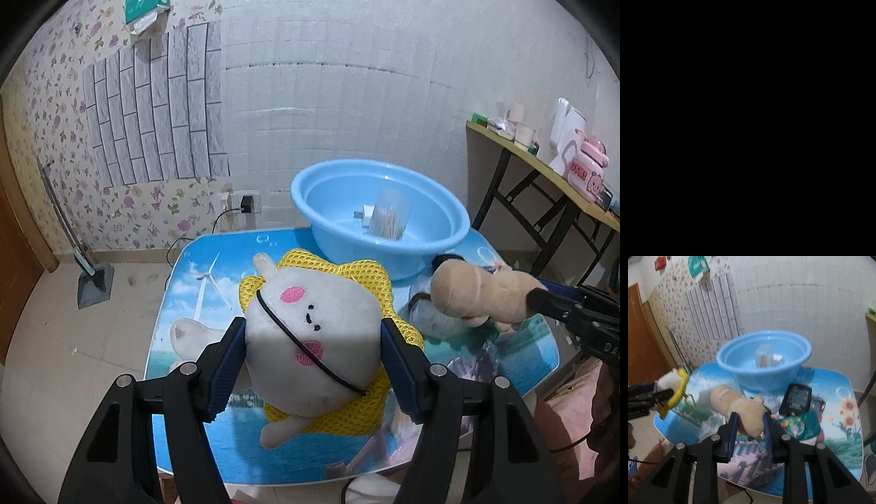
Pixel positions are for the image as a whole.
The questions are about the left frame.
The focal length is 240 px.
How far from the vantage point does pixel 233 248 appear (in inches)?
14.08

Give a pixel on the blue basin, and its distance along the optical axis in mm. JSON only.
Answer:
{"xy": [384, 221], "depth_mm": 299}

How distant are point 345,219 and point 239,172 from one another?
0.565m

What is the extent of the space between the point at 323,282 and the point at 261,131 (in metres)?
0.753

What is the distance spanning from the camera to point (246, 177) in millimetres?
817

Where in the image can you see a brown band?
[420, 296]

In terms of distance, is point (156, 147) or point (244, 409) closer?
point (244, 409)

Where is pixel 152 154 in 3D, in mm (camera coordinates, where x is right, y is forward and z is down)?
(-614, 698, -401)

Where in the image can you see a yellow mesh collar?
(375, 278)

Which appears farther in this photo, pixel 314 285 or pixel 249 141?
pixel 249 141

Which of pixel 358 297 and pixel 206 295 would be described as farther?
pixel 206 295

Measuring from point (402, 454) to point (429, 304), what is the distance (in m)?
0.167

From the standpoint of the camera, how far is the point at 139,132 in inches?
24.53

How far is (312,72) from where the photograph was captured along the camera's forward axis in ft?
1.870

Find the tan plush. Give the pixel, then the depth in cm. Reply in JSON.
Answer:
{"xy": [476, 295], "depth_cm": 16.2}

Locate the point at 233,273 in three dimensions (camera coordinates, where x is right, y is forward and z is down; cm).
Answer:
(-10.8, 31.8, 2.0)

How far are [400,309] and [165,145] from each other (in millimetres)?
909

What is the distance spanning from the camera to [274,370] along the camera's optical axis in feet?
0.310

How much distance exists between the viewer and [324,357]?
3.72 inches

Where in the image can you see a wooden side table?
(542, 170)

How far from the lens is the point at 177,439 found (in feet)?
0.133

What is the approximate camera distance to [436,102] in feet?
2.034
